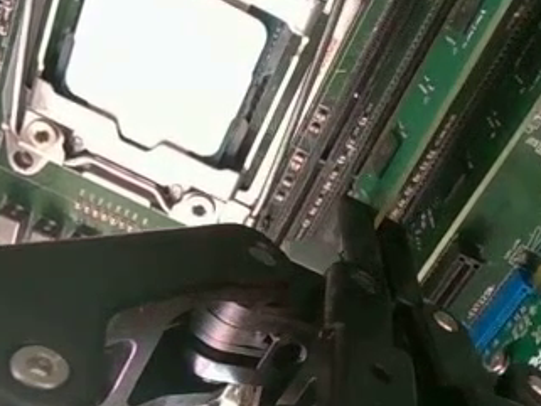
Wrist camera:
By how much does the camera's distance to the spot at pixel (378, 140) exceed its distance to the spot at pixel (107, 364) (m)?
Roughly 0.098 m.

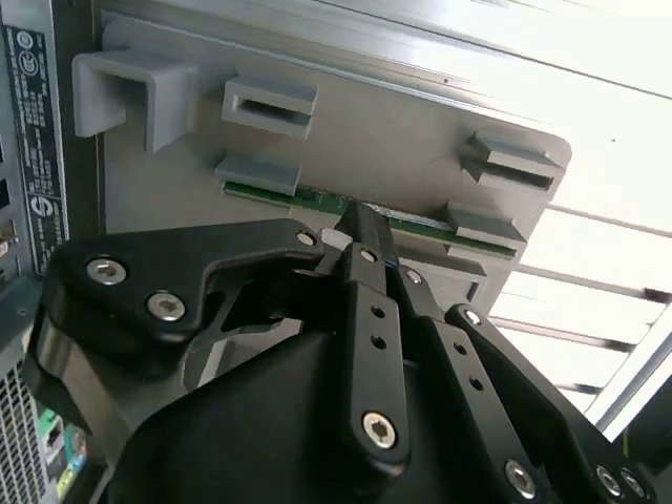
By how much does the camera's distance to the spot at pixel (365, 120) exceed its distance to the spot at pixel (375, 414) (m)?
Roughly 0.123 m.

